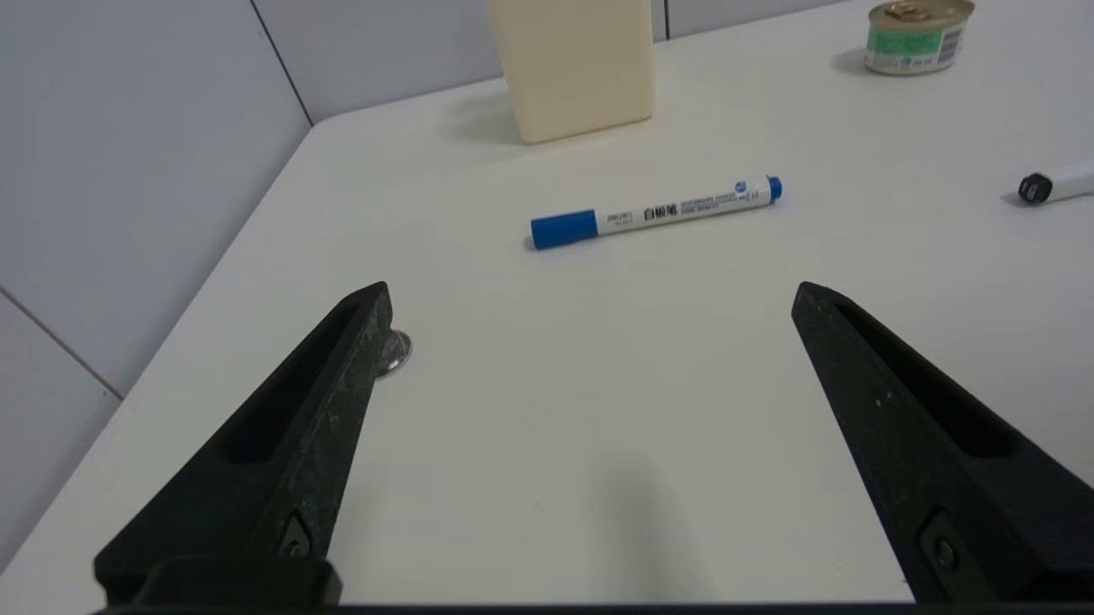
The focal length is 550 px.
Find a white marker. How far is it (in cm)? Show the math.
Pixel: (564, 229)
Edges: (531, 235), (782, 186)
Size in the image = √((782 − 531)² + (235 − 186)²) = 256 px
Actual size ≈ 14.6 cm
Depth = focal length × actual size / size in the image = 550 × 14.6 / 256 = 31.4 cm
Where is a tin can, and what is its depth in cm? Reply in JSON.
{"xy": [917, 26], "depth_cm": 38.4}
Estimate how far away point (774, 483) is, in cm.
19.2
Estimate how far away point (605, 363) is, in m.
0.251
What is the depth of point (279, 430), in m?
0.084
